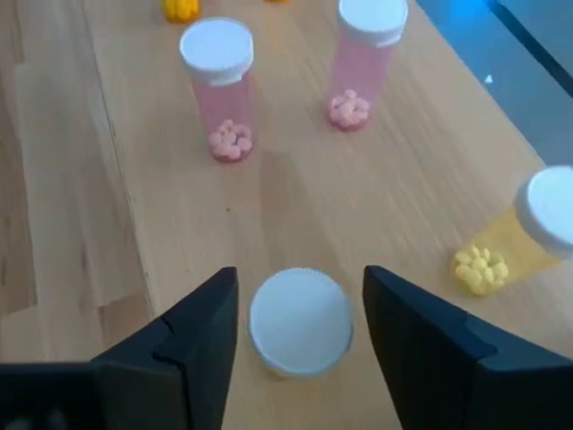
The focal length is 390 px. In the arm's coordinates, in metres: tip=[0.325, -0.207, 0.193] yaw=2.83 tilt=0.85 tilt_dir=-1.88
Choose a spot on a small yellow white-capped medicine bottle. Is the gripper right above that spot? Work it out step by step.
Small yellow white-capped medicine bottle: at (561, 222)
Where the gripper would land: (307, 280)
Error right in the picture ≈ 0.071 m
Error up in the picture ≈ 0.014 m
Picture right, in the arm's axes = (cos(yaw), sin(yaw)) = (cos(2.83), sin(2.83)) = (-0.952, 0.307)
Picture up, in the arm's axes = (-sin(yaw), cos(yaw)) = (-0.307, -0.952)
Move = error right · picture right + error up · picture up = 0.071 · (-0.952, 0.307) + 0.014 · (-0.307, -0.952) = (-0.072, 0.008) m
Goal = tip + move = (0.325, -0.207) + (-0.072, 0.008) = (0.253, -0.199) m
Distance to move = √((-0.072)² + 0.008²) = 0.072 m
Lined up (within 0.02 m)? 0.072 ≥ 0.02, so no
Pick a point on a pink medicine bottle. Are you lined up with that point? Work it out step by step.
Pink medicine bottle: at (216, 41)
Where the gripper would land: (307, 280)
Error right in the picture ≈ -0.030 m
Error up in the picture ≈ 0.085 m
Picture right, in the arm's axes = (cos(yaw), sin(yaw)) = (cos(2.83), sin(2.83)) = (-0.952, 0.307)
Picture up, in the arm's axes = (-sin(yaw), cos(yaw)) = (-0.307, -0.952)
Move = error right · picture right + error up · picture up = -0.030 · (-0.952, 0.307) + 0.085 · (-0.307, -0.952) = (0.002, -0.090) m
Goal = tip + move = (0.325, -0.207) + (0.002, -0.090) = (0.327, -0.297) m
Distance to move = √(0.002² + (-0.090)²) = 0.090 m
Lined up (within 0.02 m)? 0.090 ≥ 0.02, so no
